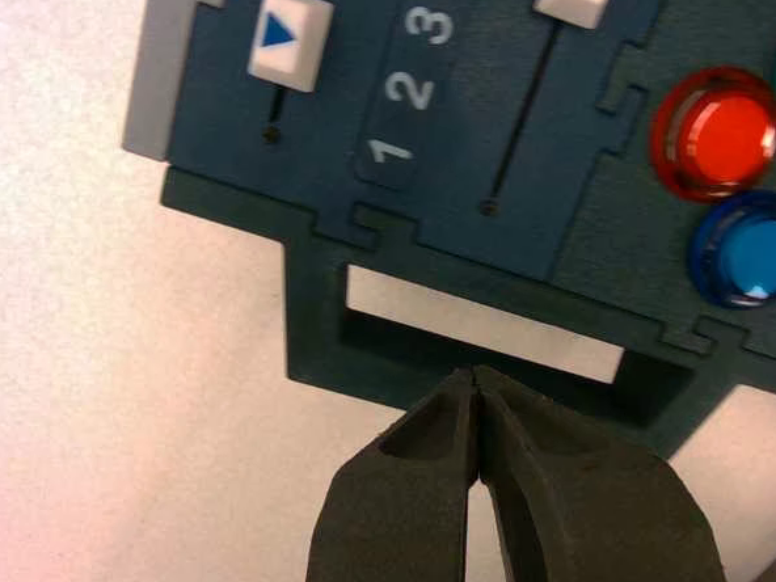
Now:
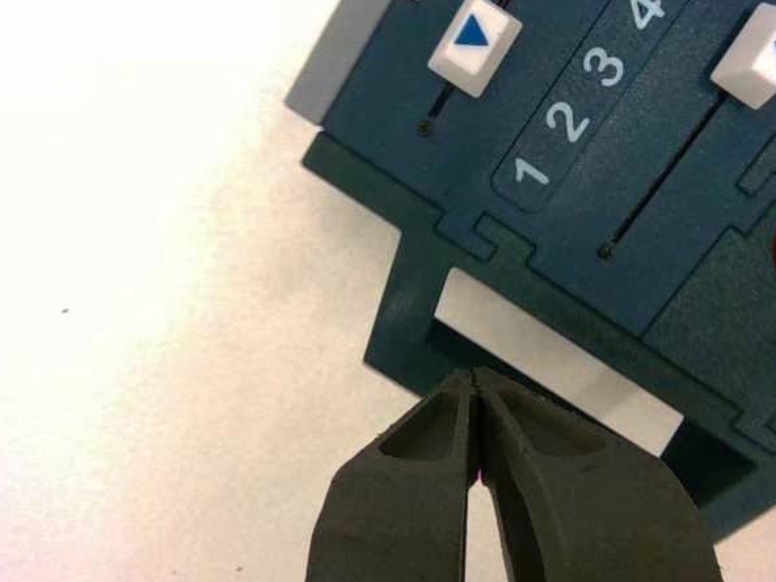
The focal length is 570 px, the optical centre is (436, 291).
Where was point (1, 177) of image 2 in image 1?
out of view
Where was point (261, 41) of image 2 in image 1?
out of view
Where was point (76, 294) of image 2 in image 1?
out of view
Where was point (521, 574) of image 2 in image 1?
on the gripper
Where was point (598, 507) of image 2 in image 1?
on the gripper
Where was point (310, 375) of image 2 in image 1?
out of view
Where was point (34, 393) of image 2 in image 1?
out of view
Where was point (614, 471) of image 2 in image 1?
on the gripper
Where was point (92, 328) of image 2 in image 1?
out of view
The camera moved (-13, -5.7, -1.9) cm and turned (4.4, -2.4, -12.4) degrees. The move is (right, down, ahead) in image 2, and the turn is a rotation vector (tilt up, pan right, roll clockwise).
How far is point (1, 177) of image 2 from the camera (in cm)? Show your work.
Match in image 1: out of view, so can't triangulate
Depth by eye ≈ 23.7 cm
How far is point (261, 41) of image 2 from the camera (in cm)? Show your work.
Match in image 1: out of view, so can't triangulate
Depth by eye ≈ 22.1 cm
